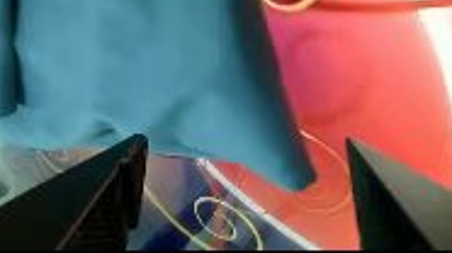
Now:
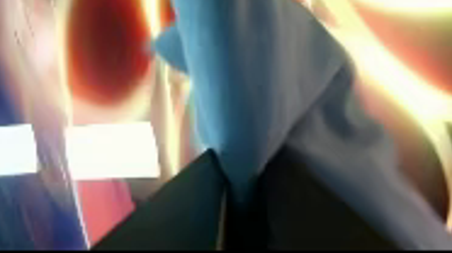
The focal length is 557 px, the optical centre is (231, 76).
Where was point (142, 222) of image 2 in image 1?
on the gripper
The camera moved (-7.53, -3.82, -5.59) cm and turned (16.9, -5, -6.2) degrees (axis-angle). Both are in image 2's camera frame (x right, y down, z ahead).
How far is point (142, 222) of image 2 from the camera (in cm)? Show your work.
Same point in image 1: it moves with the camera, so can't triangulate
Depth by eye ~ 11.0 cm
